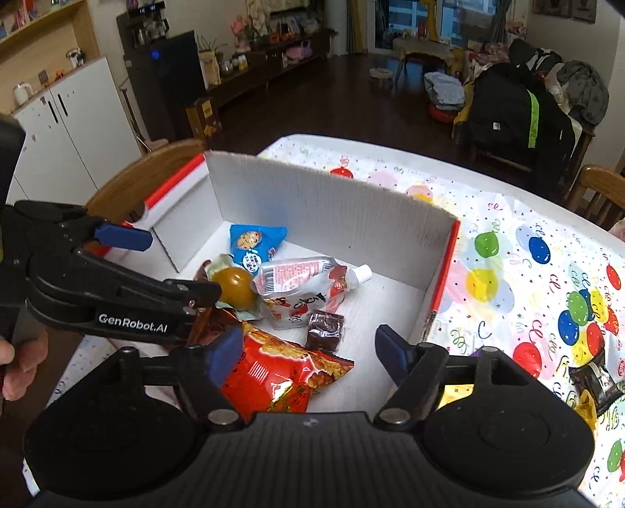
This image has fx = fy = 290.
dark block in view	Y
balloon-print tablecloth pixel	column 527, row 274
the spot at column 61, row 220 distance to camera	14 cm
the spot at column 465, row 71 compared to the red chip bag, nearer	the red chip bag
